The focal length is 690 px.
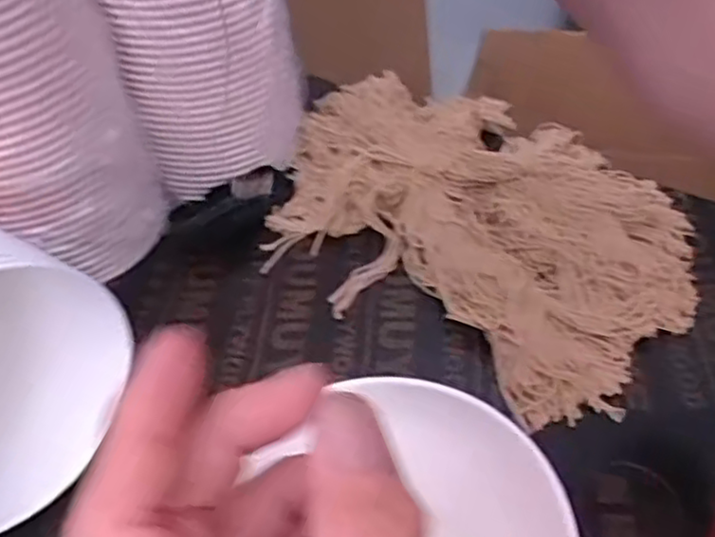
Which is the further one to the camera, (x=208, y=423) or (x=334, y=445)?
(x=208, y=423)

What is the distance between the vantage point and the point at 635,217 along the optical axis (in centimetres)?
56.0

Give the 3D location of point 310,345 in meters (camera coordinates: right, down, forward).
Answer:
(-0.035, 0.058, 0.529)

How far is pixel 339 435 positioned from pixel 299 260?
439 millimetres

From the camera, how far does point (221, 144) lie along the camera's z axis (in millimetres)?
634

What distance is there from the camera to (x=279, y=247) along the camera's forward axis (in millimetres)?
617

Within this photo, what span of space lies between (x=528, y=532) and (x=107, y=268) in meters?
0.425

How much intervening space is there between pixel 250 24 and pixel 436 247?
0.783 feet

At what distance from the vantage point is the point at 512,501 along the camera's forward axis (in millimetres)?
295

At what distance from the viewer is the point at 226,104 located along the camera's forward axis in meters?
0.613

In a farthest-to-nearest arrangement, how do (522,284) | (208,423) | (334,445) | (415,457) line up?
(522,284) > (415,457) > (208,423) > (334,445)

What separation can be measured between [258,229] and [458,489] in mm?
376

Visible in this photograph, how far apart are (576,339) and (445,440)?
219 mm

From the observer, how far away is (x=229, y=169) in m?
0.650

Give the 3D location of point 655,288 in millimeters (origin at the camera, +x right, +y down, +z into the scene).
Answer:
(227, 16, 511)

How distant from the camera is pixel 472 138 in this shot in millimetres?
670

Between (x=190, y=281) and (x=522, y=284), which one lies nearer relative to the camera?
(x=522, y=284)

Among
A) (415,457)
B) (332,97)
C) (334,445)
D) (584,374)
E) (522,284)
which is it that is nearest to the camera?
(334,445)

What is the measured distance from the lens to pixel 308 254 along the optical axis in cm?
60.1

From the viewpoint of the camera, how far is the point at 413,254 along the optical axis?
57.5 centimetres

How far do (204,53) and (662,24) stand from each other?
401 mm

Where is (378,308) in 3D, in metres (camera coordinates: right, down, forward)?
(0.017, 0.032, 0.552)

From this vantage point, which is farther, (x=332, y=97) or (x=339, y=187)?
(x=332, y=97)
